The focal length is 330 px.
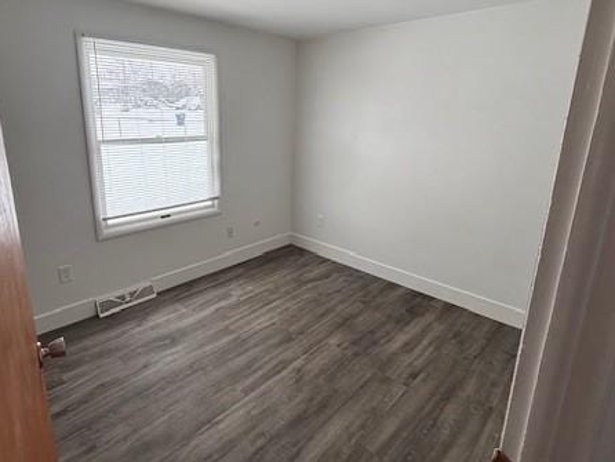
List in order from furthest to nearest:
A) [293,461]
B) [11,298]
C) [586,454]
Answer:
[293,461] > [11,298] > [586,454]

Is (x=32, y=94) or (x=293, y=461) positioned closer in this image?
(x=293, y=461)

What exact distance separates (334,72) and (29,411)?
332 cm

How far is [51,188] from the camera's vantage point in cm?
215

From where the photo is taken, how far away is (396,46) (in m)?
2.78

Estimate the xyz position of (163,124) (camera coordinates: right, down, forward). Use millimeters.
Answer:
(-1219, -904, 2624)

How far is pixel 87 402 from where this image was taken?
182 centimetres

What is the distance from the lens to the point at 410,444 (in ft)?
5.77

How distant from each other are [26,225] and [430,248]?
3116 mm

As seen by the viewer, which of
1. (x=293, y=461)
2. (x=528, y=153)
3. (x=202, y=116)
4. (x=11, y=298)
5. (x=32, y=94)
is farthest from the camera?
(x=202, y=116)

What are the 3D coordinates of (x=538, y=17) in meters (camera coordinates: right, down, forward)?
(1.51, -1.43, 2.18)

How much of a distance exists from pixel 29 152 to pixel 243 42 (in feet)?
6.59

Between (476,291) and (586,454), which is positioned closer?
(586,454)

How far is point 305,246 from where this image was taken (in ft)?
13.2

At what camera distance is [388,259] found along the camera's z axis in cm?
336

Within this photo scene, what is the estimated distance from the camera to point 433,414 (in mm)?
1942

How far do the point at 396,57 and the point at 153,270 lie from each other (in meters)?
2.82

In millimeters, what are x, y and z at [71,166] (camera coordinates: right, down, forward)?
(-1689, -471, 2204)

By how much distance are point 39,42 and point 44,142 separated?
633 millimetres

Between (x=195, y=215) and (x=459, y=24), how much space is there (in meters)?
2.69

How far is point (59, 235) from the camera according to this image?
2.26 meters

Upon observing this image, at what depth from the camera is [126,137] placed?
7.94ft

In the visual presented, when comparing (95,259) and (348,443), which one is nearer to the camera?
(348,443)
